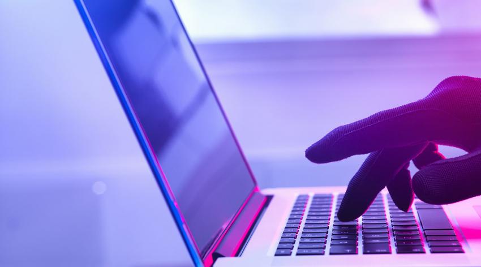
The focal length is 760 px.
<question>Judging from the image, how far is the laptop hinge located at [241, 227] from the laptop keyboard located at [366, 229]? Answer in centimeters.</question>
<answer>Estimated: 8.4 cm.</answer>
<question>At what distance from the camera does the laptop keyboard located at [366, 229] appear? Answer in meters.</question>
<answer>Looks like 0.466 m.</answer>
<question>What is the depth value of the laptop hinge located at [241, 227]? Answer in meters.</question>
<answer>The depth is 0.501 m.</answer>
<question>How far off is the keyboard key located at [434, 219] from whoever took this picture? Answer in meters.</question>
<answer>The depth is 0.480 m.</answer>
